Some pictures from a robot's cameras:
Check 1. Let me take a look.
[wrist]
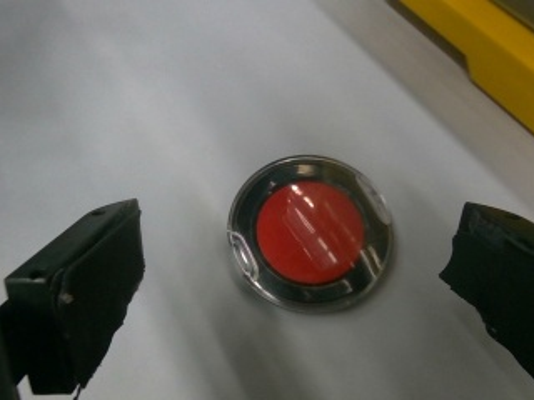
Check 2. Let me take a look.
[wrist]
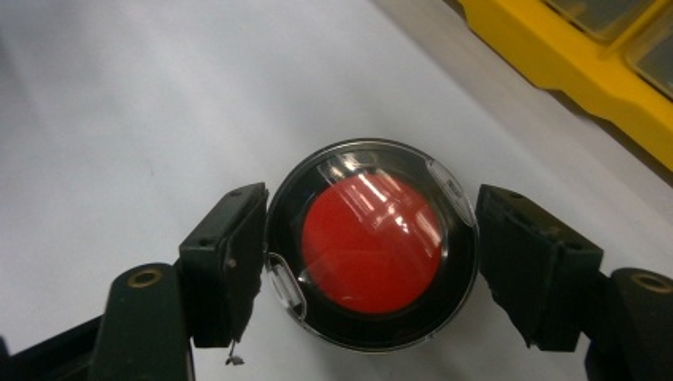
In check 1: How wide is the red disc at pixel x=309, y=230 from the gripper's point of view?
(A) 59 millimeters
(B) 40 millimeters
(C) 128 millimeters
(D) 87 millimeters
(B) 40 millimeters
